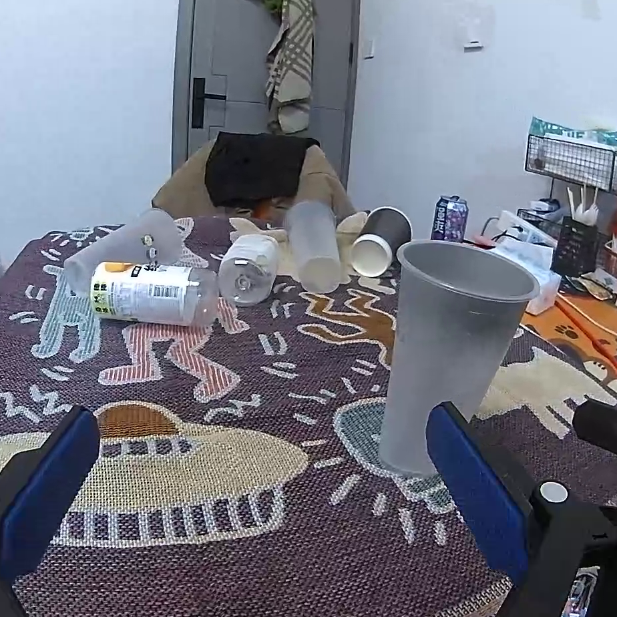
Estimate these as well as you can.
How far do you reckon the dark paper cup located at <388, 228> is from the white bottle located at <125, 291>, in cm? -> About 42.0 centimetres apart.
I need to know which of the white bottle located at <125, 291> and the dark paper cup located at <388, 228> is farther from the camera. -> Probably the dark paper cup.
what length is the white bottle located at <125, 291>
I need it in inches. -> Around 5.4 inches long.
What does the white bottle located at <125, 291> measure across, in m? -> Approximately 0.059 metres.
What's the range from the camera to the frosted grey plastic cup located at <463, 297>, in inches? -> Somewhere near 7.2 inches.
